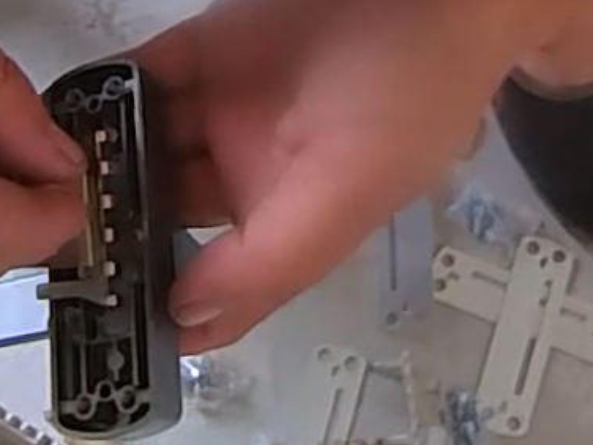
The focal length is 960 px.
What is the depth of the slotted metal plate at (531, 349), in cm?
45.9
